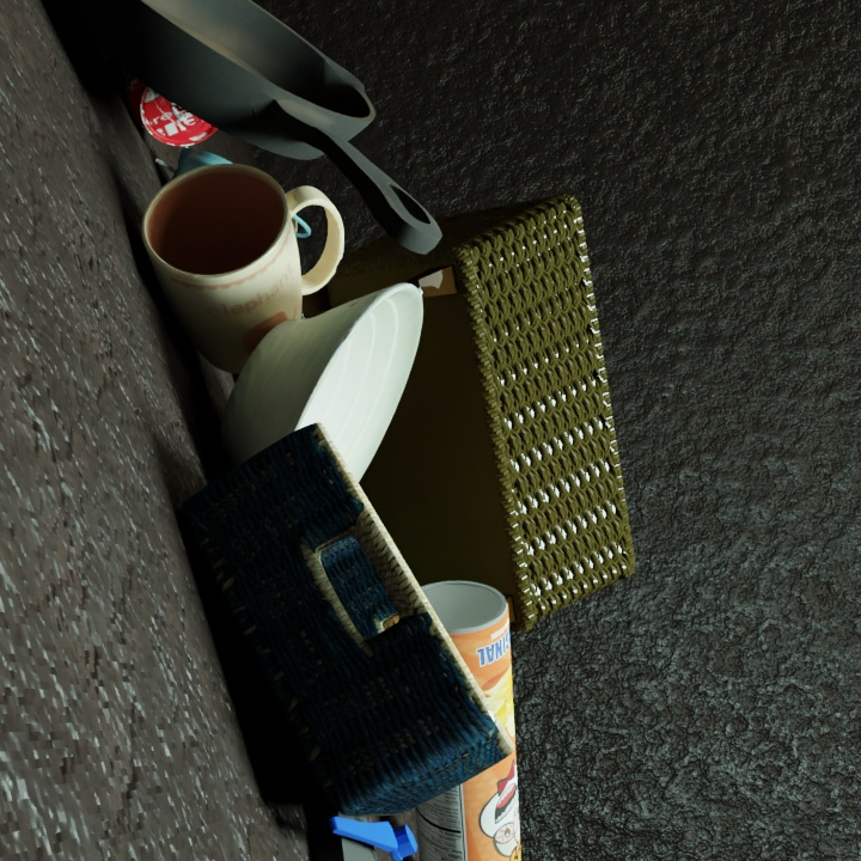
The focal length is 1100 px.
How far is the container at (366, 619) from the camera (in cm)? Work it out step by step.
Opposite edges: (240, 463), (433, 797)
Actual span ≈ 17.7 cm
Span in pixels = √((433 − 240)² + (797 − 463)²) = 386 px
Distance = focal length × actual span ÷ span in pixels = 1100 × 17.7 ÷ 386 = 50.4 cm
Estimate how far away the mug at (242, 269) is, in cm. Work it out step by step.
Opposite edges: (183, 326), (327, 196)
Actual span ≈ 11.2 cm
Span in pixels = √((327 − 183)² + (326 − 196)²) = 194 px
Distance = focal length × actual span ÷ span in pixels = 1100 × 11.2 ÷ 194 = 63.5 cm
